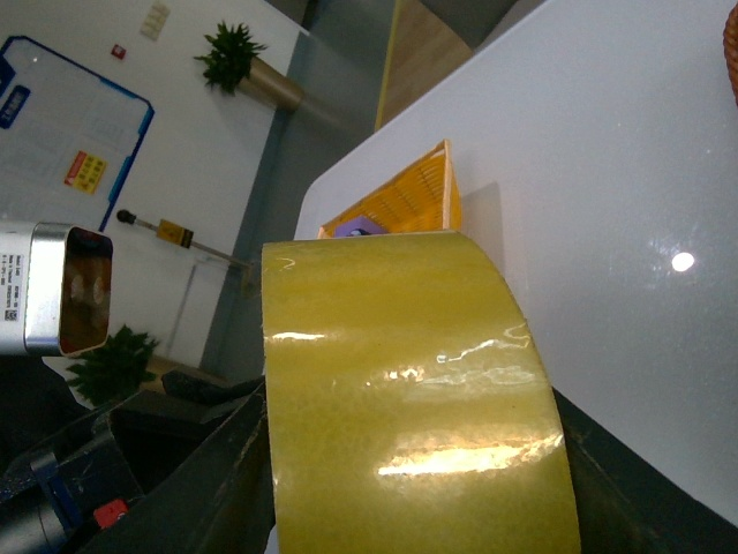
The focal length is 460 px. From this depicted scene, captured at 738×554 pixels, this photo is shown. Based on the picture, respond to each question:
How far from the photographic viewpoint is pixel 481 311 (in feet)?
0.28

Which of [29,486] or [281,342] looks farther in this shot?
[29,486]

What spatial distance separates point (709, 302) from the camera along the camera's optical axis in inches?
12.33

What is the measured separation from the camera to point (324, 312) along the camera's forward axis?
0.273 feet

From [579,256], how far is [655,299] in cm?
8.0

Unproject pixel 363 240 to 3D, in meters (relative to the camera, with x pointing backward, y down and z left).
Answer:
(-0.102, -0.009, 0.001)

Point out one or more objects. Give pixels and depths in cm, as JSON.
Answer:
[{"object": "tape", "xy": [404, 381], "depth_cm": 7.7}]

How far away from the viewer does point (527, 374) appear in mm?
78

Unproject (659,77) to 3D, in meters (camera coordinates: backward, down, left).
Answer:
(-0.407, -0.183, -0.260)

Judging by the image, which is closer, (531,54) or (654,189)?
(654,189)

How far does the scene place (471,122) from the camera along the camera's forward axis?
1.988ft

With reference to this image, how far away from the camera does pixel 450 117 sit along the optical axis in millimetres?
651

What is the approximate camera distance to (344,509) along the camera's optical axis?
70 millimetres

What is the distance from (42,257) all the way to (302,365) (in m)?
0.10

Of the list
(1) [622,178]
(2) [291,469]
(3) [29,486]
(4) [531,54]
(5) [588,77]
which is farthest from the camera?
(4) [531,54]

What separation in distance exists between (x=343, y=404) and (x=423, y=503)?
20 mm

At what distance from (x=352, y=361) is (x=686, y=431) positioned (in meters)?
0.31

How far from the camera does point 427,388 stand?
0.08m
